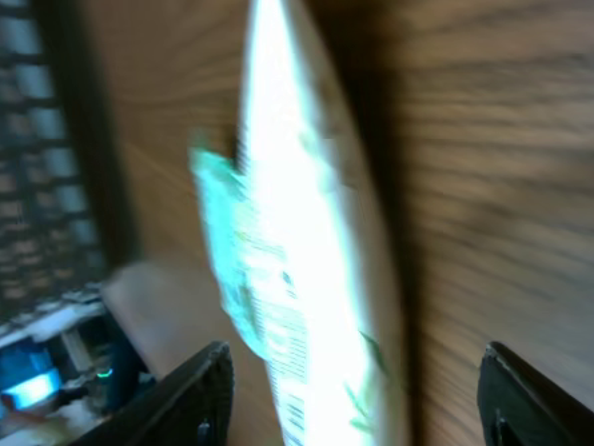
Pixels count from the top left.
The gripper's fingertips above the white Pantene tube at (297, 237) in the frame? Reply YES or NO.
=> NO.
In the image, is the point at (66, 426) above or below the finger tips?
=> In the image, the point at (66, 426) is below the finger tips.
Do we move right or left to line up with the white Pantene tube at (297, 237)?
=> Left, no doubt.
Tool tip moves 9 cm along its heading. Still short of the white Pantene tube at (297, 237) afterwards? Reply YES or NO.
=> NO
